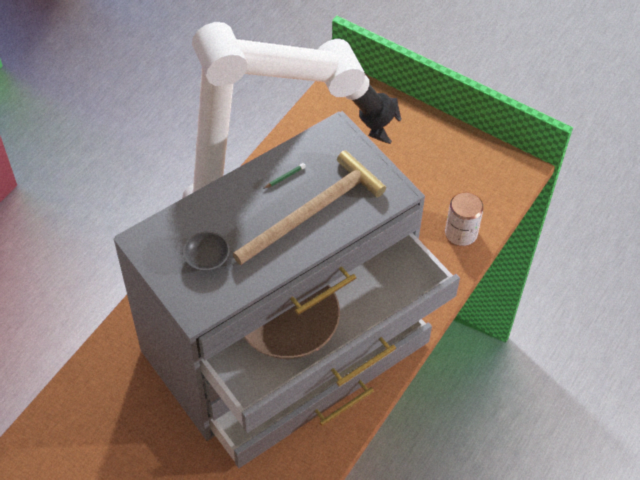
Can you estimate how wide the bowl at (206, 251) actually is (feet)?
roughly 0.3 ft

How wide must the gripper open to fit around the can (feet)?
roughly 0.2 ft

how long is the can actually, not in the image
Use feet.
roughly 0.4 ft

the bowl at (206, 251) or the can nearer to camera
the bowl

